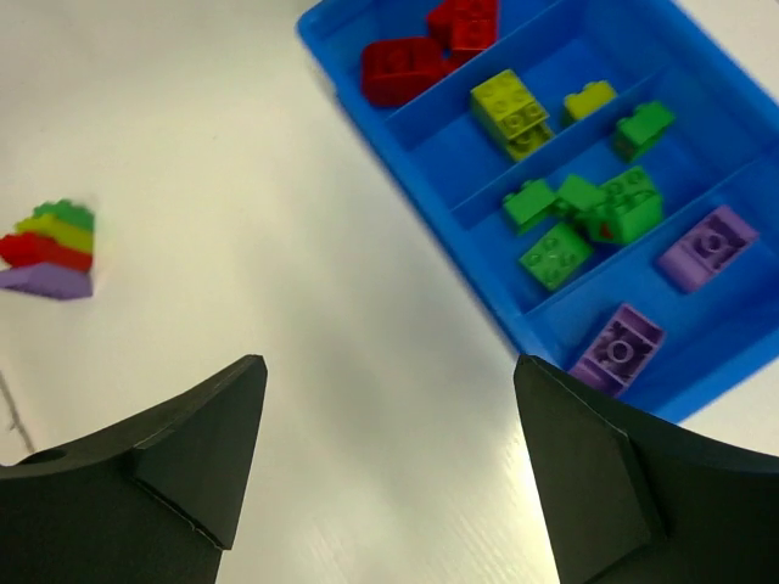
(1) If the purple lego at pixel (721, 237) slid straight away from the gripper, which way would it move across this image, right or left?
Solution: Right.
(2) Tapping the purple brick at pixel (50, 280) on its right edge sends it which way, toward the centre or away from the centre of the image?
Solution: Away from the centre.
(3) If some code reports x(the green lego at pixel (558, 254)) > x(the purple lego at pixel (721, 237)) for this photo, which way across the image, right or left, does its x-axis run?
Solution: Left.
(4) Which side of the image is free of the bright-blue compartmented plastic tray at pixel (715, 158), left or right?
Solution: Left.
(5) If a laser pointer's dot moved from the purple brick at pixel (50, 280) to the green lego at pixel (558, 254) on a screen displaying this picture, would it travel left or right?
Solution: Right.
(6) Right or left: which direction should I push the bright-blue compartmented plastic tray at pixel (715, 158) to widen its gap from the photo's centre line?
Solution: Right.
